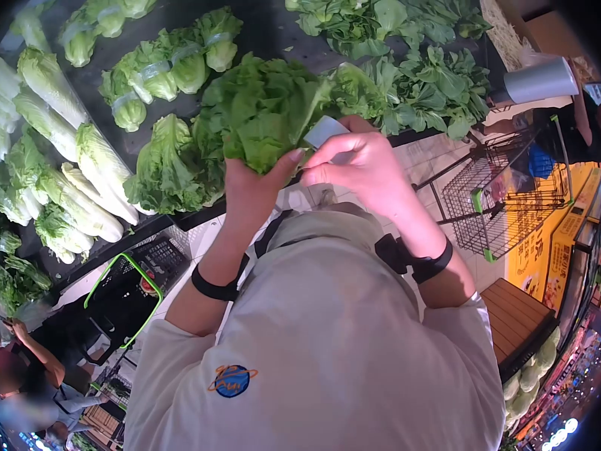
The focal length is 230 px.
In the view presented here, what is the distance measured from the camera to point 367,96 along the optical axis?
43.6 cm

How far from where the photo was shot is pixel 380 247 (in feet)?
1.047

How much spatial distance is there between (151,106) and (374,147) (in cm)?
56.1

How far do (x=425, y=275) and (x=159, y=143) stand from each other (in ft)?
1.791

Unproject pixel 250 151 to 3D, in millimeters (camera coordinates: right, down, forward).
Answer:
(-58, -87, 259)

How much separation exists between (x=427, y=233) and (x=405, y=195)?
53 mm

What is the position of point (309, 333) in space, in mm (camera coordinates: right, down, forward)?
(11, 118, 234)

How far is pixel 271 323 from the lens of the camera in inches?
10.30

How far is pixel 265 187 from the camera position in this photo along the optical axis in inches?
11.08

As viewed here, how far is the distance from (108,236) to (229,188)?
0.650 meters

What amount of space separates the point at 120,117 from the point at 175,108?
144 millimetres

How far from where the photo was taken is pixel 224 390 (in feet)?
0.552

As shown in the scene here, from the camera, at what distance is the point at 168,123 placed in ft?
1.373

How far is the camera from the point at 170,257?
1.345 meters

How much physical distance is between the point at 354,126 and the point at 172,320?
1.246ft

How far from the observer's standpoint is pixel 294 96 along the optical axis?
0.231 metres

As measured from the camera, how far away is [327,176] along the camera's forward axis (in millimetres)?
248

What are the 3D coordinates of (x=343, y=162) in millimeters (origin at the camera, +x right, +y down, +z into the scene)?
(48, -70, 248)
